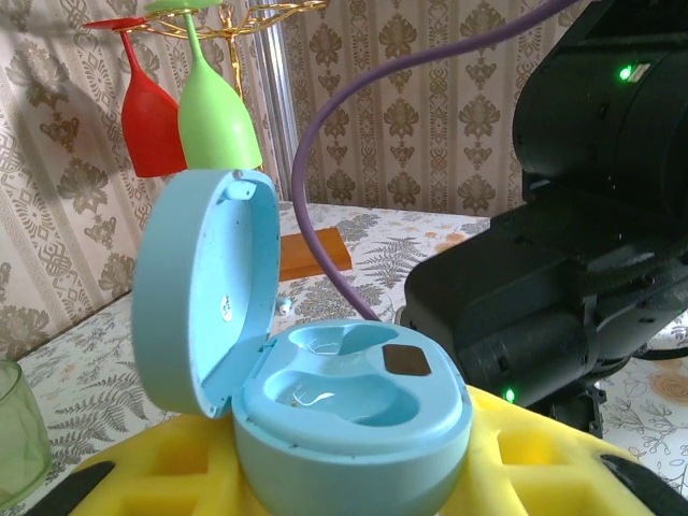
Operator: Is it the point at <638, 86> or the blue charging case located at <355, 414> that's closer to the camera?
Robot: the blue charging case located at <355, 414>
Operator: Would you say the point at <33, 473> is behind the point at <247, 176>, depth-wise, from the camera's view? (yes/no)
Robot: yes
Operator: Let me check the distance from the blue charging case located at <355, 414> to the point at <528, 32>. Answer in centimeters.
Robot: 72.1 centimetres
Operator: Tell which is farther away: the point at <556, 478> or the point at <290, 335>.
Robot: the point at <290, 335>
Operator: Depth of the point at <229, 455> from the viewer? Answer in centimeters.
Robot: 6.4 centimetres
